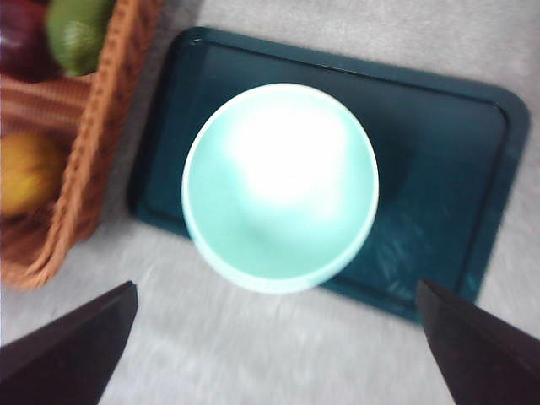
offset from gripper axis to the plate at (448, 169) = 4.5in to the right, then 0.0in up
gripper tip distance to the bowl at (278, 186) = 6.2in
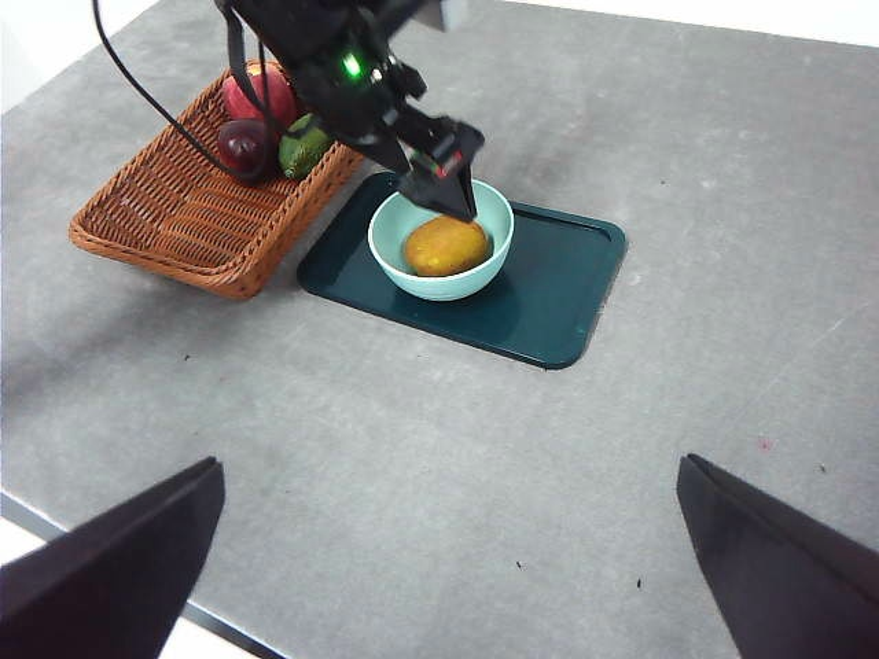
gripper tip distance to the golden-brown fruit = 15.5in
